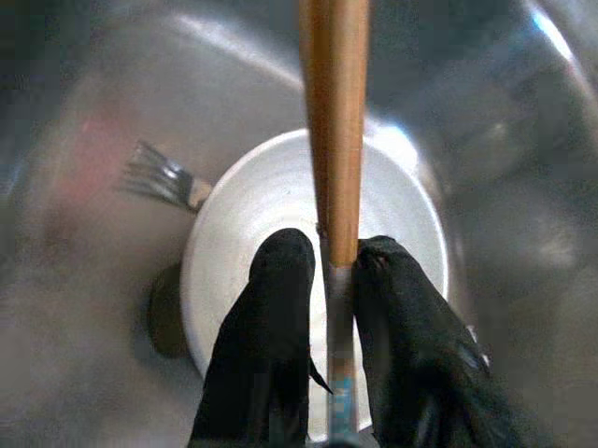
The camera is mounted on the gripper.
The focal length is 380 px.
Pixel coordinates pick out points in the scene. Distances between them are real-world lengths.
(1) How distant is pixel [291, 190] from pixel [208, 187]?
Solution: 2.2 inches.
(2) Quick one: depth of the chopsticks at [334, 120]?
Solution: 2.9 inches.
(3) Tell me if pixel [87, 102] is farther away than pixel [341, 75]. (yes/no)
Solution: Yes.
